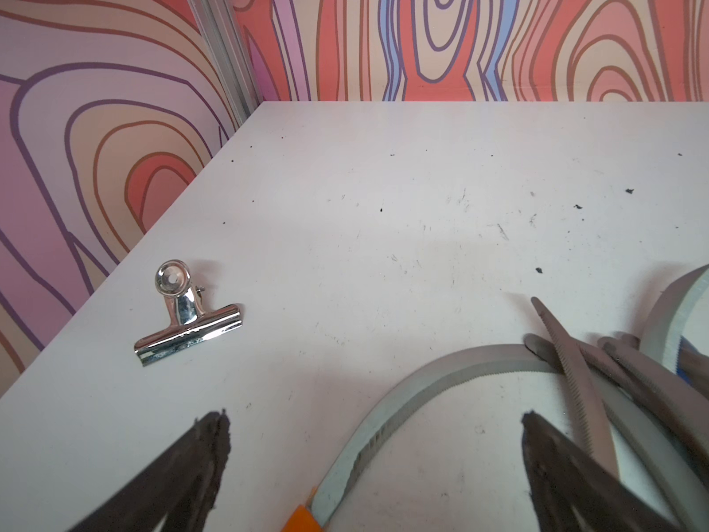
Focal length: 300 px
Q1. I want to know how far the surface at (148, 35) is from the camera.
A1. ~0.301 meters

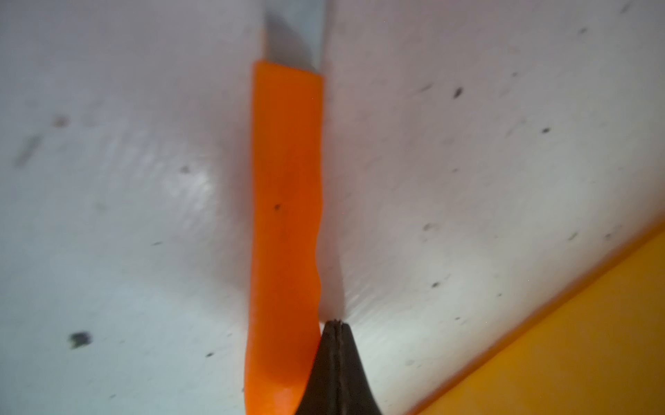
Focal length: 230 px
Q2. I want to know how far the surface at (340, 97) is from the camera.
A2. ~0.061 meters

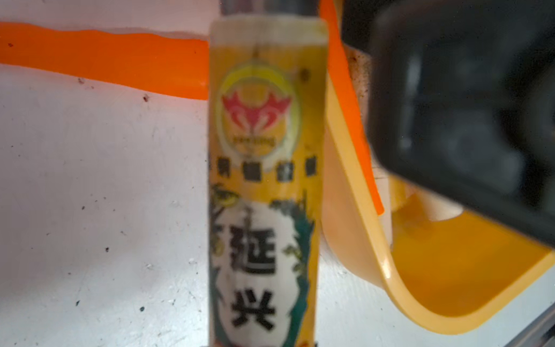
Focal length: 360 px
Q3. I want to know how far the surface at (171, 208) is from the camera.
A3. ~0.187 meters

